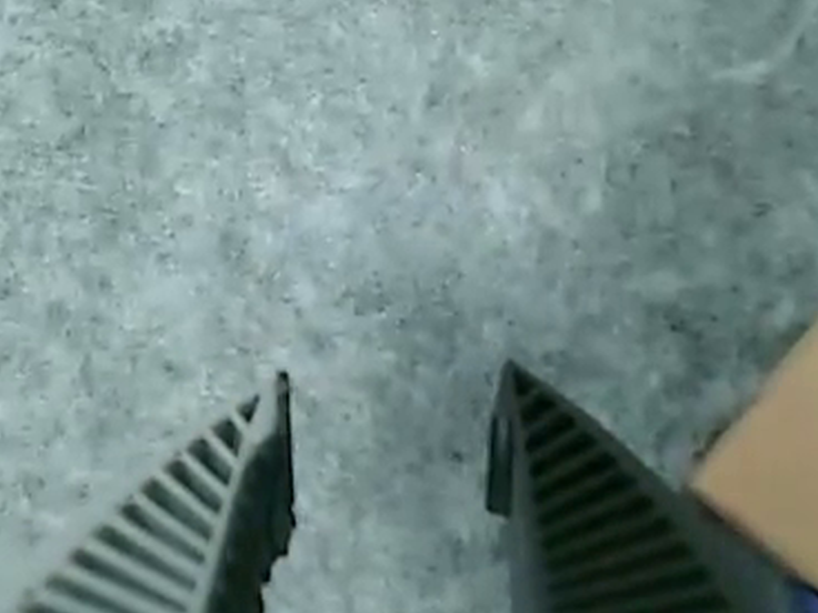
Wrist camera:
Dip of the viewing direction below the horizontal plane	78 deg
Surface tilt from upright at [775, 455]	88 deg
